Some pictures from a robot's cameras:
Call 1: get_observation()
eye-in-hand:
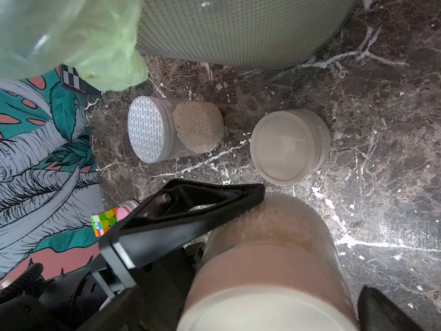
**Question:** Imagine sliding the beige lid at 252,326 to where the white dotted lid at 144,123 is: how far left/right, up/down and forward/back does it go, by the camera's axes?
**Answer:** Left by 13.8cm, then up by 11.1cm, then forward by 21.5cm

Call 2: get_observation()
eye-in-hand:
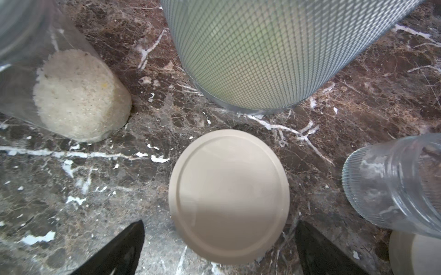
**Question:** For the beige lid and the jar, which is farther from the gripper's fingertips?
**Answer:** The jar

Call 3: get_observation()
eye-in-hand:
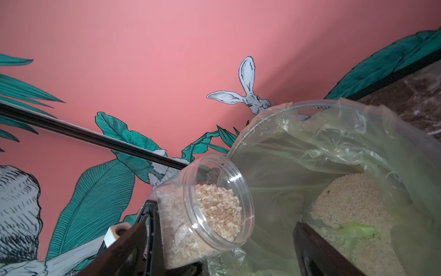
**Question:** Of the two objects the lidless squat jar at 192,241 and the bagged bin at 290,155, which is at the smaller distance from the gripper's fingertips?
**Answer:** The lidless squat jar

